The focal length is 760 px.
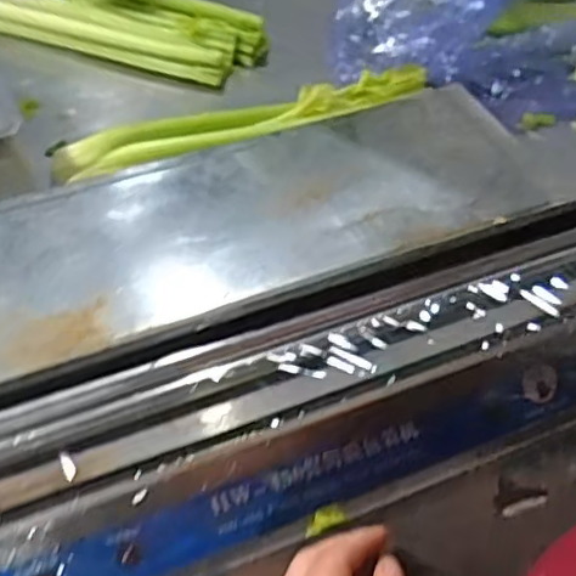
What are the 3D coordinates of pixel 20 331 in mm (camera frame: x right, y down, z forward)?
(-166, 27, 466)

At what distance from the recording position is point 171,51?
959 mm

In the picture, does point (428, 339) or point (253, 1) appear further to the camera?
point (253, 1)

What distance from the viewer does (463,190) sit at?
57.0 cm

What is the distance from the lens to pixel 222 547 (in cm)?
44.1

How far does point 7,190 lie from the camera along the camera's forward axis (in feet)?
2.353

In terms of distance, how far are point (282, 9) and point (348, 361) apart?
0.941m

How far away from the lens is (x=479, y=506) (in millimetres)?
453

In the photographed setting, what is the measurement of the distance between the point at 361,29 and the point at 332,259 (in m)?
0.535

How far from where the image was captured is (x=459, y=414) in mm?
486

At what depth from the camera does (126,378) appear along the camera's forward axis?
1.452 feet

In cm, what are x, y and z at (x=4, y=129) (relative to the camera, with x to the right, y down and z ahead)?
(-25.8, -14.4, 69.5)

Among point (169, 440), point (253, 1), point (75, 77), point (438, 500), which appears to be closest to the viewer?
point (169, 440)

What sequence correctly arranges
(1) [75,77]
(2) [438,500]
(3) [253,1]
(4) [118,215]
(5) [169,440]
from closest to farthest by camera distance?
(5) [169,440], (2) [438,500], (4) [118,215], (1) [75,77], (3) [253,1]

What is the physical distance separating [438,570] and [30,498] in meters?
0.229

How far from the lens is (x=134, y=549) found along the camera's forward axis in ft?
1.412

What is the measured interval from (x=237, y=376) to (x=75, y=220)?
0.583 feet

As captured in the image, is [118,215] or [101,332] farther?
[118,215]

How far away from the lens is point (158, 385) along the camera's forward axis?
44.5 centimetres

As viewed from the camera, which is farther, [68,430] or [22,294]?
[22,294]

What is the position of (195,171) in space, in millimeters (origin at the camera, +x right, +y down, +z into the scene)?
(-68, -84, 558)

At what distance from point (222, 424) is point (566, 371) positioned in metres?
0.237

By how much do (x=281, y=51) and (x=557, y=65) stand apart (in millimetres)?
553
